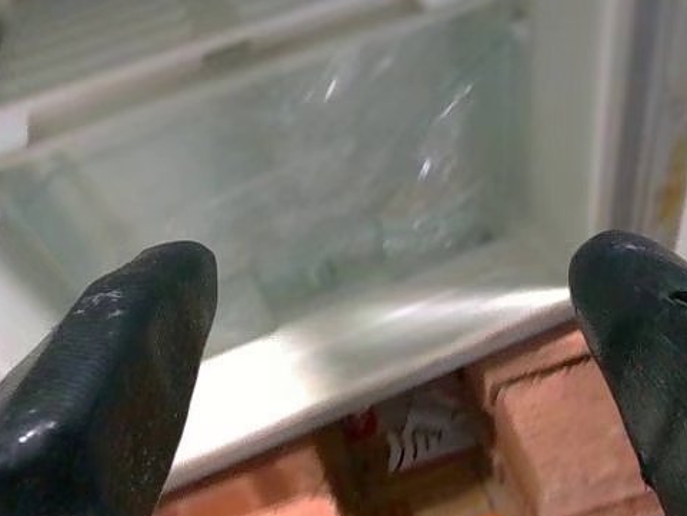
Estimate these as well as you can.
Q: What's the camera depth reading for pixel <649, 296>, in mm? Return JSON.
A: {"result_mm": 74}
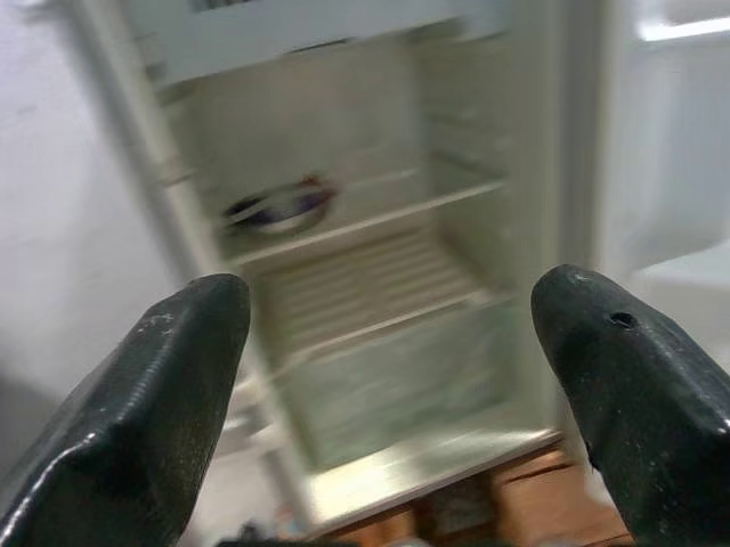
Q: What's the camera depth reading for pixel <694, 271>, in mm? Return JSON.
A: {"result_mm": 415}
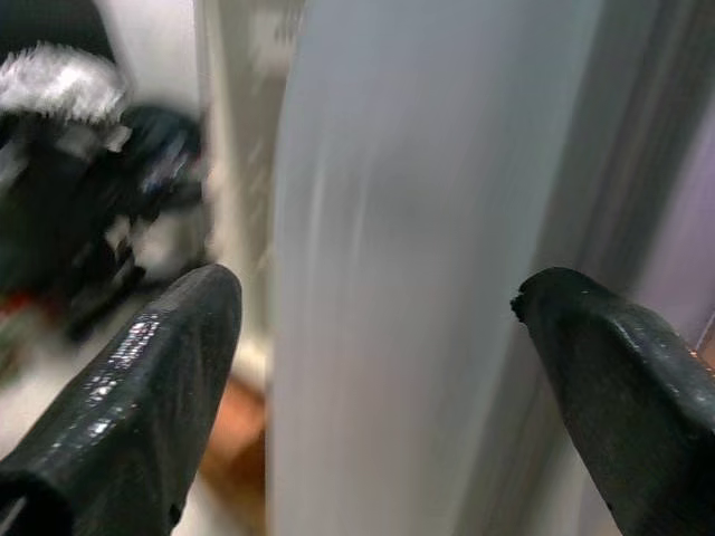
Q: What's the camera depth reading for pixel <607, 418>, in mm? Return JSON.
A: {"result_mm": 71}
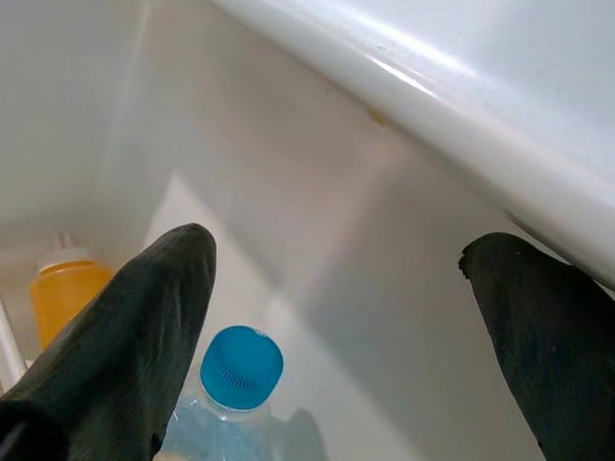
Q: What's the camera depth reading for pixel <290, 417>, in mm? Return JSON.
A: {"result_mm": 199}
